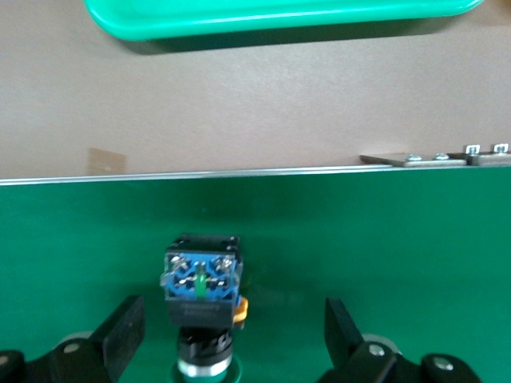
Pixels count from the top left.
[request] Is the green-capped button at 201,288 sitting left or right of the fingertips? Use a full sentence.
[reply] Horizontally, the green-capped button at 201,288 is offset from the gripper to the left.
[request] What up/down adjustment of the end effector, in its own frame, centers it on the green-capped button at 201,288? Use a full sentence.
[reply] According to the wrist camera, the green-capped button at 201,288 sits relative to the claw's center line at 0.8 inches up.
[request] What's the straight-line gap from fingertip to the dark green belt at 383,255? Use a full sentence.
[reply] The gap between the jaw tips and the dark green belt at 383,255 is about 3.3 inches.
